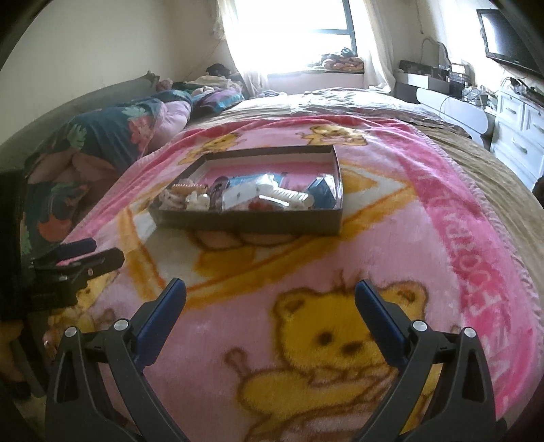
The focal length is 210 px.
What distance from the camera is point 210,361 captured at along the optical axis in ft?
0.487

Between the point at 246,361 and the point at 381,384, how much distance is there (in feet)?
0.377

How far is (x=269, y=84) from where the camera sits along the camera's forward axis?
2.397 metres

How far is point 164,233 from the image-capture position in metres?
0.313

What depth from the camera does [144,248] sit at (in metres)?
0.289

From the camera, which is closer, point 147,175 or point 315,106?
point 147,175

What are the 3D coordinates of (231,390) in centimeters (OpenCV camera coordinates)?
(-3.2, 13.7, 12.9)

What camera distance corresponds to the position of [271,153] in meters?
0.439

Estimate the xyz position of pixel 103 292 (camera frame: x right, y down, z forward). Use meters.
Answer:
(-0.239, 0.099, 0.216)

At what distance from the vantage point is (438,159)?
1.178 feet

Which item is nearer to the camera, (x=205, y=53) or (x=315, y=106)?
(x=315, y=106)

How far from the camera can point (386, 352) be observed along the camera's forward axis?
0.218ft

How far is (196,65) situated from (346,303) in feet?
10.491

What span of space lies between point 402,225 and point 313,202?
128 millimetres

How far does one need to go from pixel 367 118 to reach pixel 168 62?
266.1cm

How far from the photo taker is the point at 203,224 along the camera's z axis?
29.2 centimetres

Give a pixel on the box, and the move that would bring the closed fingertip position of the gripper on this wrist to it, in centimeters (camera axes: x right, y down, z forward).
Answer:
(252, 221), offset (-2.4, -3.9, 13.8)

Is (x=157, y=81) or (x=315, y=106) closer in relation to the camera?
(x=315, y=106)
